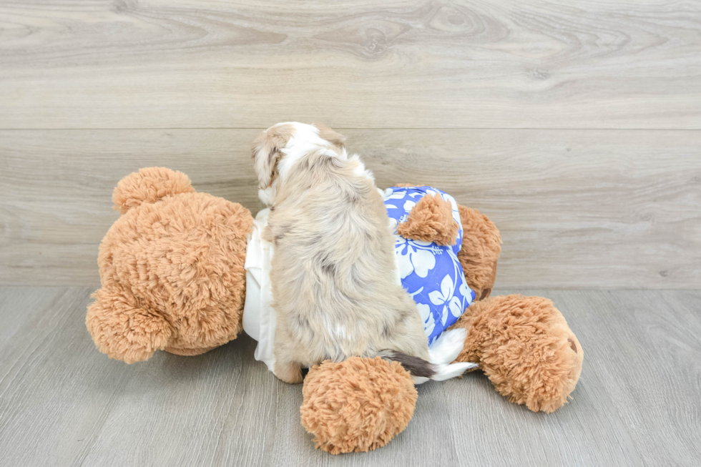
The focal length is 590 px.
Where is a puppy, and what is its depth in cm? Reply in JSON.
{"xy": [336, 262], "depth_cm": 52.2}
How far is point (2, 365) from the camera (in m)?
0.629
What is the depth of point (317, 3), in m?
0.635
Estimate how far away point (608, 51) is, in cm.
65.7
